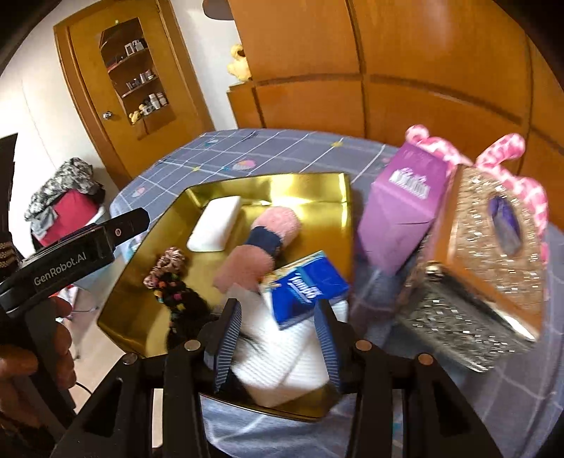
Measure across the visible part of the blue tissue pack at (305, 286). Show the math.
True size: about 7.0 cm
Endpoints: (268, 306), (336, 270)
Size in the image = sqrt((336 - 268)^2 + (306 - 270)^2) = 77 px
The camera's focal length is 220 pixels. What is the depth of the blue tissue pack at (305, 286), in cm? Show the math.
Depth = focal length * true size / size in the image = 220 * 7.0 / 77 = 20.0 cm
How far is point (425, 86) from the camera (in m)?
0.271
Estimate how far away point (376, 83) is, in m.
0.345
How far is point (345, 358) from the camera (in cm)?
7.1
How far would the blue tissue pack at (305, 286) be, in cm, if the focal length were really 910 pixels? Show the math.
Depth = focal length * true size / size in the image = 910 * 7.0 / 77 = 82.7 cm
